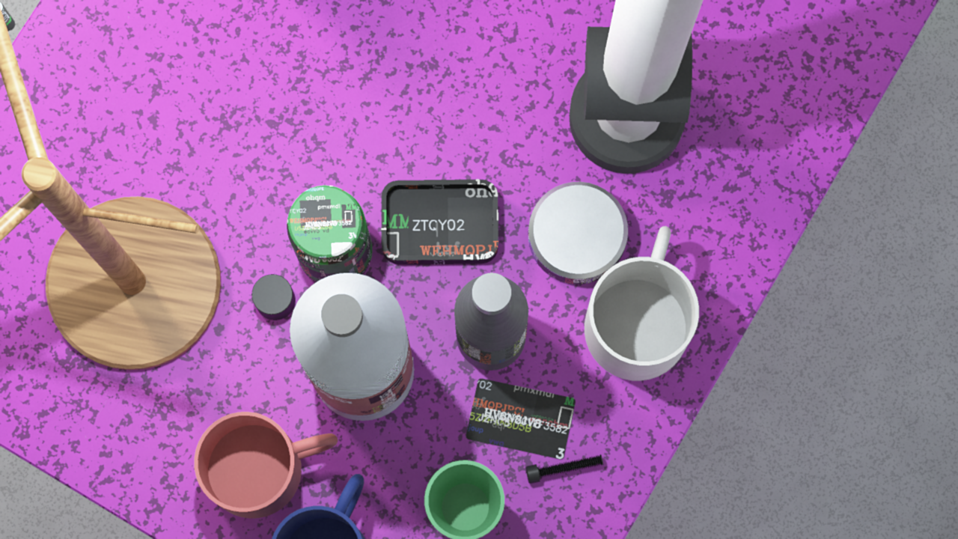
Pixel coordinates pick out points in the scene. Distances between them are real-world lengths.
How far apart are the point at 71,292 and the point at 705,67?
1.922 feet

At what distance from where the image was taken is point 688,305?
78.67 inches

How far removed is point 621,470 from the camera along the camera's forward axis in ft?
6.654

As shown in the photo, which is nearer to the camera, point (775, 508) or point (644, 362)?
point (644, 362)

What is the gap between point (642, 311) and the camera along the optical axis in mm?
2048

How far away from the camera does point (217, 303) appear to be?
2.045 meters

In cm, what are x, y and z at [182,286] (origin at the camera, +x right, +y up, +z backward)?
(-25.5, -1.4, -204.2)

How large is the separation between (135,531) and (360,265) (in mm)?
808

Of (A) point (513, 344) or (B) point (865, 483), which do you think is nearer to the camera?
(A) point (513, 344)

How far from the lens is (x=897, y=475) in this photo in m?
2.709

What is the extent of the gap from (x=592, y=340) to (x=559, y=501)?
14.6 centimetres

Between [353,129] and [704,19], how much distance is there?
325 mm

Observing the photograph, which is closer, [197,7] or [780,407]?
[197,7]

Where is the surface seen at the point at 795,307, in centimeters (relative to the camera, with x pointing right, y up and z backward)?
(36.6, -4.4, -274.3)

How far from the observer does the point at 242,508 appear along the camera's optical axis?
1945mm

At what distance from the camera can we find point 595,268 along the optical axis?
2.023 m

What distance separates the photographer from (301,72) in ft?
6.855
